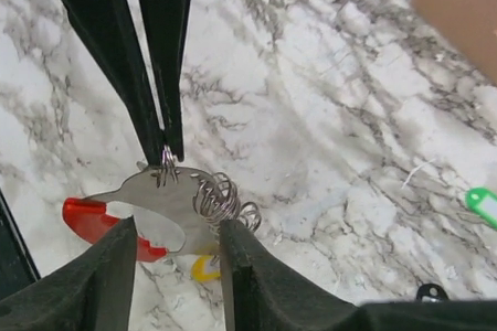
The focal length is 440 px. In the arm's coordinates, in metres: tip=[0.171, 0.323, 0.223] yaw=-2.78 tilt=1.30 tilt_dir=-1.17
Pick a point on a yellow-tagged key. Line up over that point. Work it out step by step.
Yellow-tagged key: at (207, 267)
Where the gripper would land: (216, 302)
Error right in the picture ≈ -0.006 m
Error up in the picture ≈ 0.027 m
Picture right, in the arm's axes = (cos(yaw), sin(yaw)) = (cos(-2.78), sin(-2.78)) = (-0.935, -0.354)
Picture up, in the arm's axes = (-sin(yaw), cos(yaw)) = (0.354, -0.935)
Move = error right × picture right + error up × picture up = -0.006 × (-0.935, -0.354) + 0.027 × (0.354, -0.935) = (0.015, -0.023) m
Target = tip + move = (0.171, 0.323) + (0.015, -0.023) = (0.186, 0.300) m
Distance to move = √(0.015² + (-0.023)²) = 0.027 m
Lined up before moving (within 0.02 m)? 0.027 ≥ 0.02, so no
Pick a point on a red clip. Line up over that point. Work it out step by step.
Red clip: at (86, 217)
Where the gripper would land: (216, 302)
Error right in the picture ≈ -0.054 m
Error up in the picture ≈ 0.024 m
Picture right, in the arm's axes = (cos(yaw), sin(yaw)) = (cos(-2.78), sin(-2.78)) = (-0.935, -0.354)
Picture up, in the arm's axes = (-sin(yaw), cos(yaw)) = (0.354, -0.935)
Move = error right × picture right + error up × picture up = -0.054 × (-0.935, -0.354) + 0.024 × (0.354, -0.935) = (0.059, -0.003) m
Target = tip + move = (0.171, 0.323) + (0.059, -0.003) = (0.230, 0.320) m
Distance to move = √(0.059² + (-0.003)²) = 0.059 m
Lined up before moving (within 0.02 m)? 0.059 ≥ 0.02, so no
